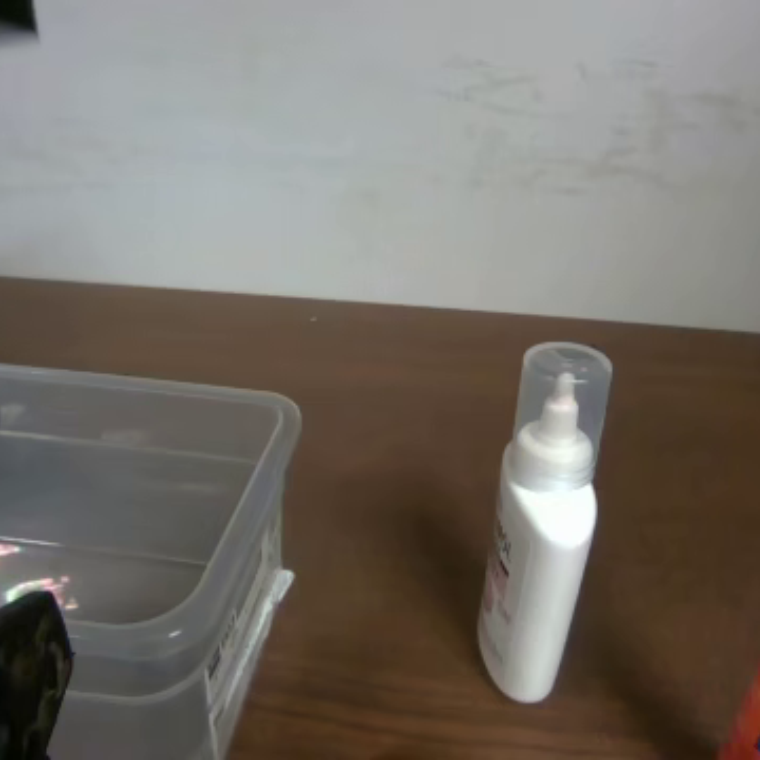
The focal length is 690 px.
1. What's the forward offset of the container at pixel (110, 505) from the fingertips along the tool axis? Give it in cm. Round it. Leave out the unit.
20
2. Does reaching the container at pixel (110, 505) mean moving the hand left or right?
left
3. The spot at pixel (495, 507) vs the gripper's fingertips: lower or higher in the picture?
higher
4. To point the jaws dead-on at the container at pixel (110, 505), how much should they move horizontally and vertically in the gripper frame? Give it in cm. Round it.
14 to the left, then 12 down
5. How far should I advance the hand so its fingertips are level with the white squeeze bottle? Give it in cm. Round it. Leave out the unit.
13
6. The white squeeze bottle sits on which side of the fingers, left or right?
right
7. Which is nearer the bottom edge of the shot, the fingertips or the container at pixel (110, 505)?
the fingertips
